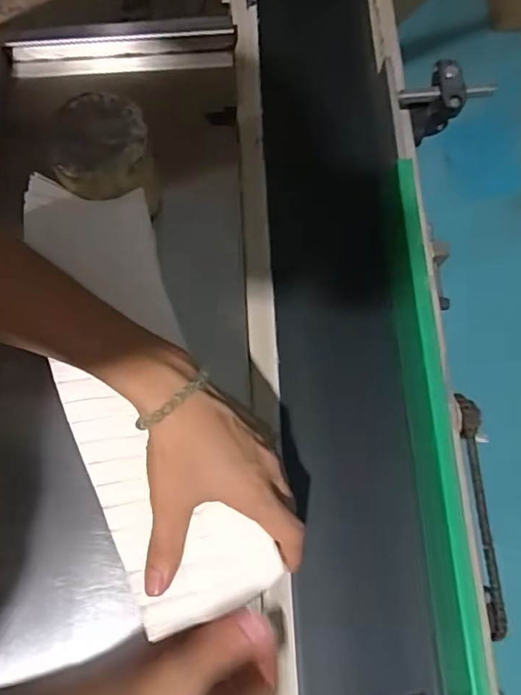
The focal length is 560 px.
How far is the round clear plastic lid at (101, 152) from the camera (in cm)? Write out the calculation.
Edge pixels: (101, 92), (101, 199)
True size: about 8.3 cm
Size in the image = 199 - 92 = 107 px
Depth = focal length * true size / size in the image = 560 * 8.3 / 107 = 43.4 cm
